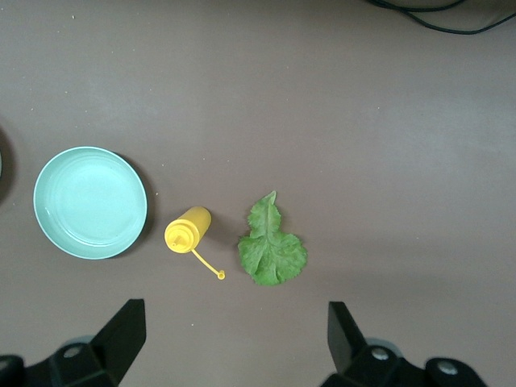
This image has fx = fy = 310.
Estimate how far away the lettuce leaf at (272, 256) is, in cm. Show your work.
Real size ≈ 14.2 cm
Edges: (250, 212), (285, 281)
Apparent size = sqrt((285 - 250)^2 + (281 - 212)^2) = 77 px
Depth = focal length * real size / apparent size = 310 * 14.2 / 77 = 57.2 cm
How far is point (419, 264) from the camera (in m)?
0.571
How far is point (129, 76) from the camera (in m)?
0.537
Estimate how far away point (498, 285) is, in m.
0.575
